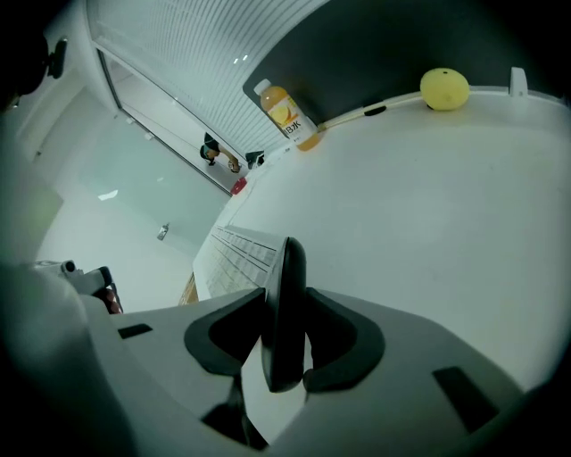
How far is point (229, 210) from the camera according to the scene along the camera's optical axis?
1.671 ft

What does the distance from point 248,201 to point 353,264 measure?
0.36 meters

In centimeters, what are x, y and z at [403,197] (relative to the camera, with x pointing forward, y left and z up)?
(11.5, -12.2, 3.0)

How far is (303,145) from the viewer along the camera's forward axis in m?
0.31

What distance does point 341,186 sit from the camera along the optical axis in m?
0.18

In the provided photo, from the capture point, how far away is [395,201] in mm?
120

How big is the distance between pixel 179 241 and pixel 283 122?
65.03 inches

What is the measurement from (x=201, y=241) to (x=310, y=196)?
1637 millimetres

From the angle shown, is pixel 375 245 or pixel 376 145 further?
pixel 376 145

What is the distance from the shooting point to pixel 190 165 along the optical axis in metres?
1.20

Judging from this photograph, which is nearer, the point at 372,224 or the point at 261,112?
the point at 372,224

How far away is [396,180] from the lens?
0.423ft

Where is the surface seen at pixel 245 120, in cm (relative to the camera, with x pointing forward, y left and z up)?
(43.9, 16.2, 41.1)

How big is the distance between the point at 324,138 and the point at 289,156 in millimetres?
121

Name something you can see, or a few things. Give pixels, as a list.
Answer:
- mouse [287, 268]

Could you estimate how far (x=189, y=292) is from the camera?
1343mm

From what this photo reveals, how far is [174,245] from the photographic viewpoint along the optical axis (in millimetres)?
1278

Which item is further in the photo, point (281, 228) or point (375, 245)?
point (281, 228)
